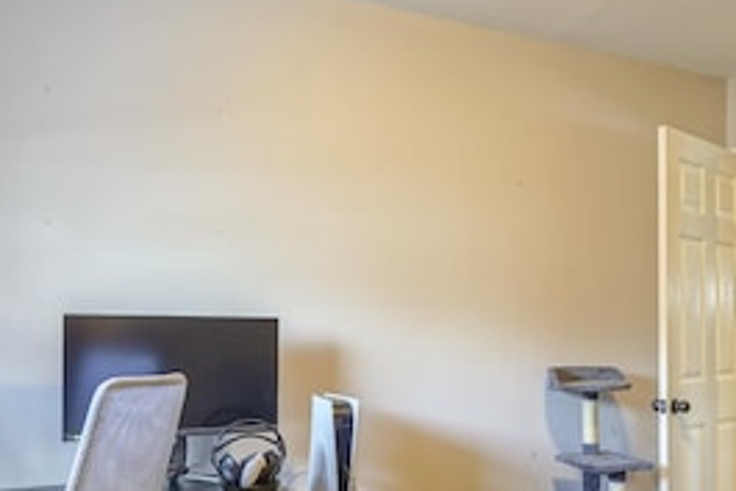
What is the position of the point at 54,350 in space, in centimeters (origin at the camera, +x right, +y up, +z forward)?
(-98, -35, 263)

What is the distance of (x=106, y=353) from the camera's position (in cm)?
251

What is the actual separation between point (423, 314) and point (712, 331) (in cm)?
132

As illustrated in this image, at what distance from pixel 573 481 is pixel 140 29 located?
2486 mm

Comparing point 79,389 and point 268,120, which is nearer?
point 79,389

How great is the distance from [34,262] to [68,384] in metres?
0.43

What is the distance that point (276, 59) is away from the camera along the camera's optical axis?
3.02 m

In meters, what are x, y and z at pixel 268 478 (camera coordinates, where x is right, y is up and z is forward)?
(-0.29, -0.71, 2.33)

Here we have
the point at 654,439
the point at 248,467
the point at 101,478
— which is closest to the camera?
the point at 101,478

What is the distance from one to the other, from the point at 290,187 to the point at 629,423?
189 centimetres

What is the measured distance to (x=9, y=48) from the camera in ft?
8.96

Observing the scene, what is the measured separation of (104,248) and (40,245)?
184mm

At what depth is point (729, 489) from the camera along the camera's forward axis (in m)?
3.30

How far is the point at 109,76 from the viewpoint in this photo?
2816mm

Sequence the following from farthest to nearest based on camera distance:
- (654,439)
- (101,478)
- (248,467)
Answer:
1. (654,439)
2. (248,467)
3. (101,478)

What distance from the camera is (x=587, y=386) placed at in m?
3.07

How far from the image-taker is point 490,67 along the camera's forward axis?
3.37m

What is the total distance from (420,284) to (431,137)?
0.61 meters

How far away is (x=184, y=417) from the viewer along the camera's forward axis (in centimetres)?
252

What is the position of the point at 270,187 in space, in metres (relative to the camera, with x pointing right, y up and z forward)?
(-0.33, 0.20, 2.95)

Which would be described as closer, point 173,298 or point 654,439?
point 173,298

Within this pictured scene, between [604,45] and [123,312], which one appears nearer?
[123,312]

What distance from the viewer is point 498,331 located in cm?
323
